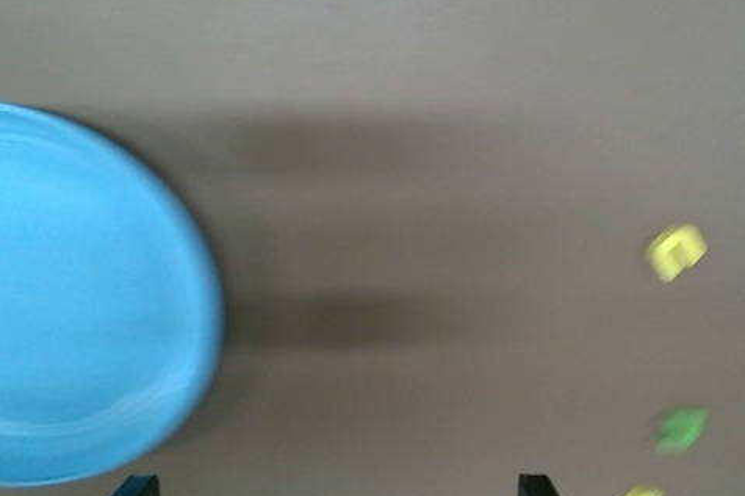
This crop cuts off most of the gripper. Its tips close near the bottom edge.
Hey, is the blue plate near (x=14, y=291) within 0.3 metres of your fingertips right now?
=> yes
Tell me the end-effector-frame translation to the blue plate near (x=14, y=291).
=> left by 0.176 metres / up by 0.033 metres / forward by 0.146 metres
